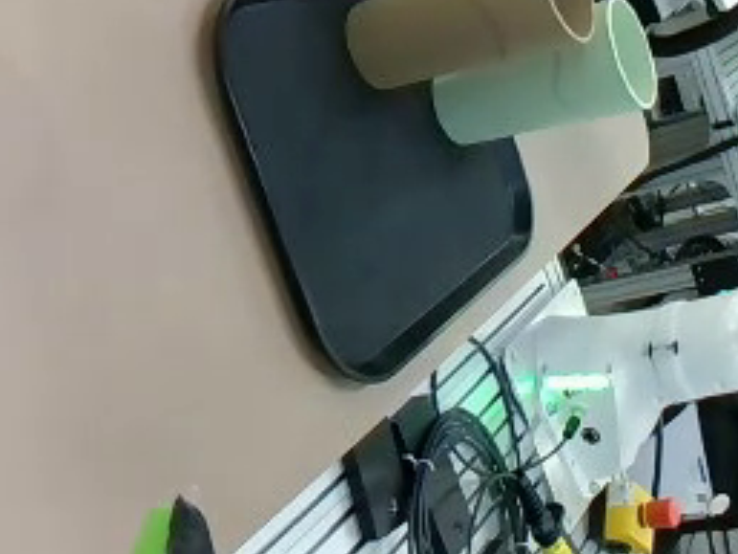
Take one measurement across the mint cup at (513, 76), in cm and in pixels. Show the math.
Real span ≈ 17.3 cm
Opposite edges: (431, 94), (648, 49)
Span in pixels = √((648 - 431)² + (94 - 49)²) = 222 px
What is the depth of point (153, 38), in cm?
56.2
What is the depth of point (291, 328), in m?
0.61
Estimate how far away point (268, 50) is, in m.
0.65
